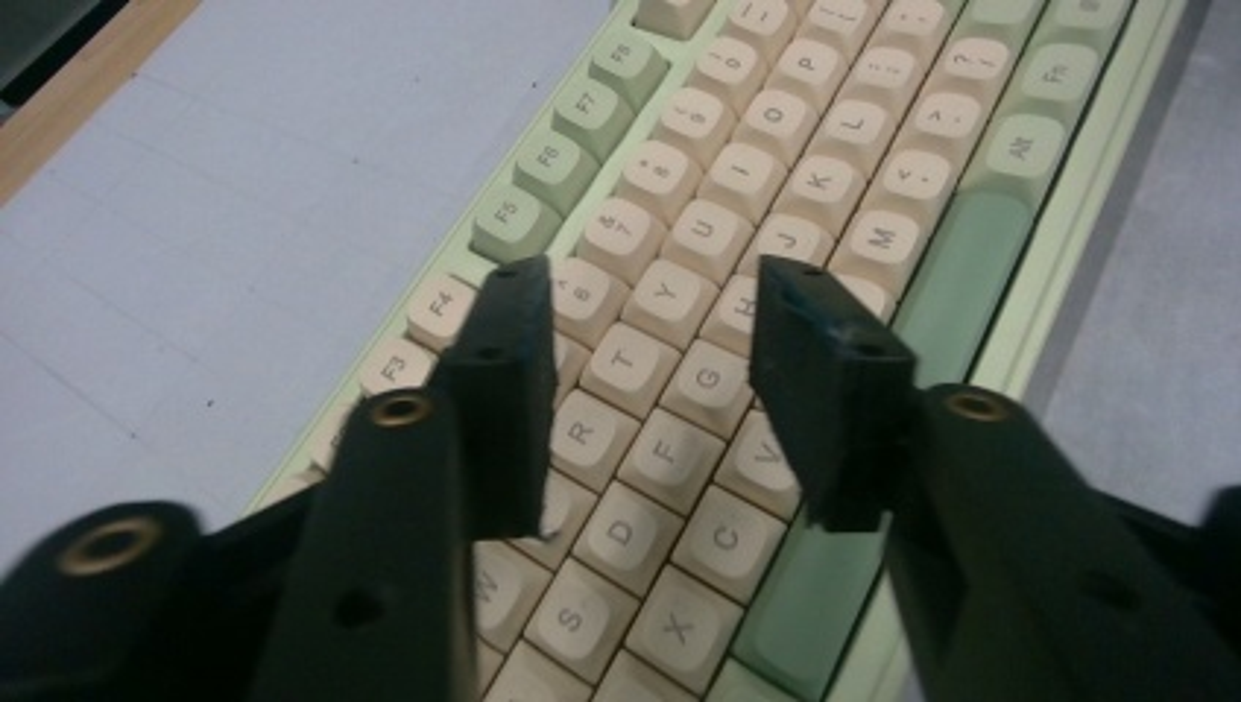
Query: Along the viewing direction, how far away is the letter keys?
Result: About 5.8 inches
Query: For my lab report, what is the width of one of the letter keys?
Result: About 0.6 inches
